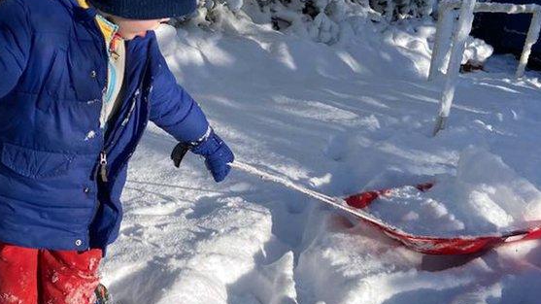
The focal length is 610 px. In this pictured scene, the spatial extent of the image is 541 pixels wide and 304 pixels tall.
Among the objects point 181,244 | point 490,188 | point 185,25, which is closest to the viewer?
point 181,244

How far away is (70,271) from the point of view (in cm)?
167

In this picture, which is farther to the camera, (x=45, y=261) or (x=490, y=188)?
(x=490, y=188)

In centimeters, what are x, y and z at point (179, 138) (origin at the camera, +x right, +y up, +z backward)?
(-30, 4, -199)

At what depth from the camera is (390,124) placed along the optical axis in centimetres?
443

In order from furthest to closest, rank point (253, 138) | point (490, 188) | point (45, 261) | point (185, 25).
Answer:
point (185, 25)
point (253, 138)
point (490, 188)
point (45, 261)

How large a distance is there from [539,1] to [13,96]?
10.1 m

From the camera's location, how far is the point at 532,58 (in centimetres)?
961

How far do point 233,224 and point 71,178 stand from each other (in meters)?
1.10

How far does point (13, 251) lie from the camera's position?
1596 millimetres

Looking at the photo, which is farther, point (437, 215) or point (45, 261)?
point (437, 215)

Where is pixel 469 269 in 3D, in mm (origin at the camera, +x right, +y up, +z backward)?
(767, -455, -2478)

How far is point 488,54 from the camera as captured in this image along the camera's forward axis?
803cm

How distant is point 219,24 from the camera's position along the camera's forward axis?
6.02 metres

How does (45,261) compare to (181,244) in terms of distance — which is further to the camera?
(181,244)

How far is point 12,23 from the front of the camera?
4.47ft

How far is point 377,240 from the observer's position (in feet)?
8.44

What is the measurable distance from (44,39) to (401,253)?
5.53ft

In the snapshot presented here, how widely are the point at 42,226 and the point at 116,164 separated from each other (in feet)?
0.84

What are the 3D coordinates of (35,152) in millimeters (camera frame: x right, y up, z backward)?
(-578, 0, -1468)

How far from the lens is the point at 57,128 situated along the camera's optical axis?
1466 millimetres

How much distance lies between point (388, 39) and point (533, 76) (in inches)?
85.4

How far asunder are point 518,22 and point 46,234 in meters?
9.88
